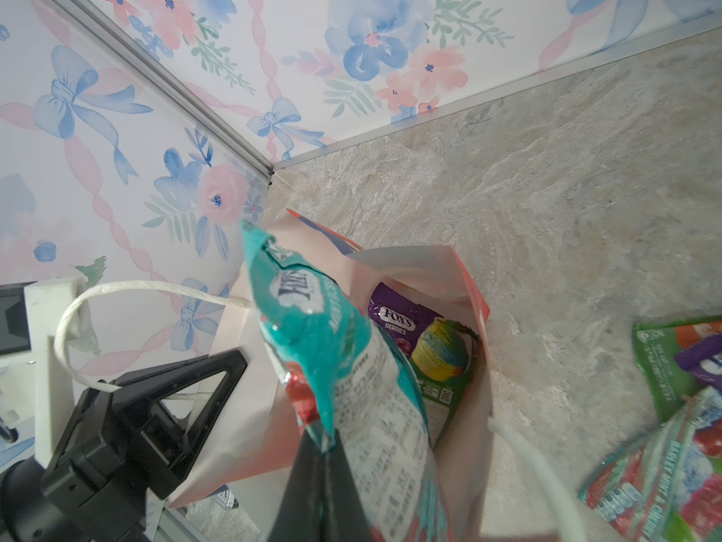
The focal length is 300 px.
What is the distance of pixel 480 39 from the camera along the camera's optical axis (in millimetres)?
458

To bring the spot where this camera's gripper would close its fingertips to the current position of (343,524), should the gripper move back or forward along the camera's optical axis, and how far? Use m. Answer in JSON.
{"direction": "back", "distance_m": 0.037}

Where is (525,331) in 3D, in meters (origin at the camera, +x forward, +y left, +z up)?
(0.371, -0.182, -0.065)

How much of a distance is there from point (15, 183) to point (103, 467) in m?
0.49

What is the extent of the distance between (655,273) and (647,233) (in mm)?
40

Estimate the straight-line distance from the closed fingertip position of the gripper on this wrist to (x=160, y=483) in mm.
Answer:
150

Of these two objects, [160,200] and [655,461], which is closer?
[655,461]

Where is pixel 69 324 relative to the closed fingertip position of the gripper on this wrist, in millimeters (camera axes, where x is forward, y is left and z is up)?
(51, 143, 24)

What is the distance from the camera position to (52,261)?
1.351 feet

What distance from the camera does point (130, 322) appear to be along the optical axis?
506 mm

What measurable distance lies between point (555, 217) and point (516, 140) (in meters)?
0.12

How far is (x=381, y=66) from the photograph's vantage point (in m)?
0.51

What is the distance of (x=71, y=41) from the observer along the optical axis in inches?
17.50

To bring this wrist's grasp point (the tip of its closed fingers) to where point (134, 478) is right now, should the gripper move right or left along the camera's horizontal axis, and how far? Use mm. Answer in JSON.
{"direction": "left", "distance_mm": 114}

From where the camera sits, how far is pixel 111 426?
14.7 cm

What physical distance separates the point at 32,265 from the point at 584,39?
32.72 inches

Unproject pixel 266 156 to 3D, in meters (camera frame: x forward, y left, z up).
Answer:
(0.751, 0.247, 0.274)

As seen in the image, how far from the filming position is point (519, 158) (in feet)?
1.45

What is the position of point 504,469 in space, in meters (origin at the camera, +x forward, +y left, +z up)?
(0.337, -0.146, -0.193)

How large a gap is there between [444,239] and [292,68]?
1.262 ft

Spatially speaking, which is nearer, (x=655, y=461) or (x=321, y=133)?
(x=655, y=461)

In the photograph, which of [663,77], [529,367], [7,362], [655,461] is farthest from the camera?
[663,77]

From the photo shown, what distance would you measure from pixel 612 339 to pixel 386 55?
1.515 feet

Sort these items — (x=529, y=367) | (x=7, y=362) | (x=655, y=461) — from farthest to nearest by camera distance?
(x=529, y=367) → (x=655, y=461) → (x=7, y=362)

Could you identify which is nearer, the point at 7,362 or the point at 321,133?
the point at 7,362

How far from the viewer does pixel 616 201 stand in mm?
374

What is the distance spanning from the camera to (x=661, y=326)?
1.020 ft
